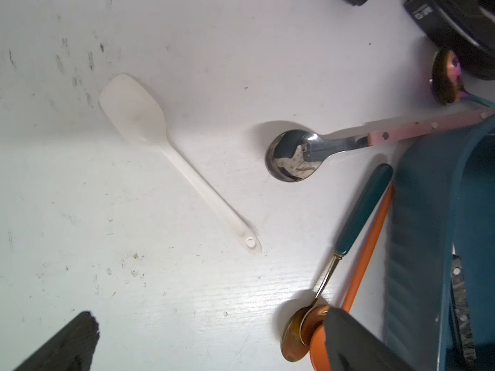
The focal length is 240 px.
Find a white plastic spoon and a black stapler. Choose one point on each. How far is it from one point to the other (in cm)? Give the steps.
White plastic spoon: at (168, 149), depth ≈ 20.5 cm
Black stapler: at (472, 25), depth ≈ 18.0 cm
Difference across the image ≈ 25.1 cm
Depth difference = 20.5 - 18.0 = 2.5 cm
Straight-line distance = sqrt(difference across the image^2 + depth difference^2) = sqrt(25.1^2 + 2.5^2) = 25.2 cm
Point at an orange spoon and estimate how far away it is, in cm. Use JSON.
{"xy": [369, 251], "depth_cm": 21.8}
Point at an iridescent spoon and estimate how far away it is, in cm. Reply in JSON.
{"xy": [446, 76], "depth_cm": 19.6}
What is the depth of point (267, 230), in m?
0.216
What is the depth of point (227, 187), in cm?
21.0
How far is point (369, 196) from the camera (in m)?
0.208
